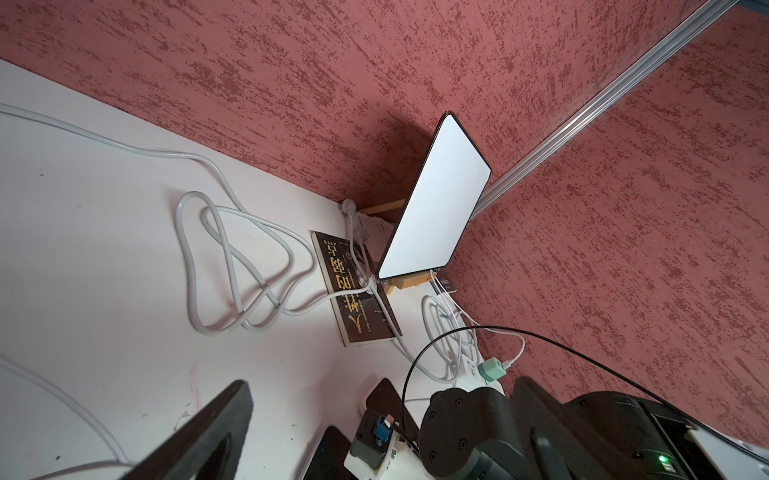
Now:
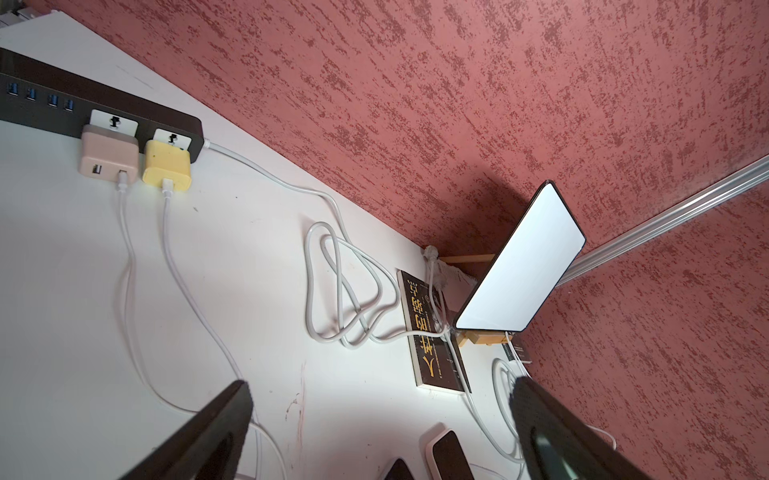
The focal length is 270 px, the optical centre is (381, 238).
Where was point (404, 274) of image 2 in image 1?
[319, 235]
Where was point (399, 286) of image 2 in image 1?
[315, 249]
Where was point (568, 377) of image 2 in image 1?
[487, 295]
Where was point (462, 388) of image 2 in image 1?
[392, 334]
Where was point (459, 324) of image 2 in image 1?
[382, 274]
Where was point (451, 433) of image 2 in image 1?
[384, 381]
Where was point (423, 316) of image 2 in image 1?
[345, 275]
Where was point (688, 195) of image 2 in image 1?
[568, 117]
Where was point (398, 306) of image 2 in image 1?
[315, 271]
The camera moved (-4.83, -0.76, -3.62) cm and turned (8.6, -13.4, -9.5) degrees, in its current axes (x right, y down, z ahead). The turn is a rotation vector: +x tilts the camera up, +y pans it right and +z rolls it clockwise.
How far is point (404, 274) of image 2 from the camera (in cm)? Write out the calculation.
Match in image 1: (319, 235)
Lens distortion: small
Without the rotation = (319, 235) rotated by (-8.6, 13.4, 9.5) degrees = (381, 270)
Shift in x = 381 − 404 = -23 px
Pixels from centre = 381 − 381 = 0 px
Depth = (focal length × move right − pixels from centre × move ahead) / shift = (270 × (-4.83) − 0 × (-3.62)) / (-23) = (-1304.1 − 0) / (-23) = -1304.1 / (-23) = 56.7 cm
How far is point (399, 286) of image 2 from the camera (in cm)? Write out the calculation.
Match in image 1: (315, 249)
Lens distortion: small
Without the rotation = (315, 249) rotated by (-8.6, 13.4, 9.5) degrees = (375, 283)
Shift in x = 375 − 399 = -24 px
Pixels from centre = 375 − 381 = -6 px
Depth = (focal length × move right − pixels from centre × move ahead) / shift = (270 × (-4.83) − (-6) × (-3.62)) / (-24) = (-1304.1 − 21.72) / (-24) = -1325.82 / (-24) = 55.2 cm
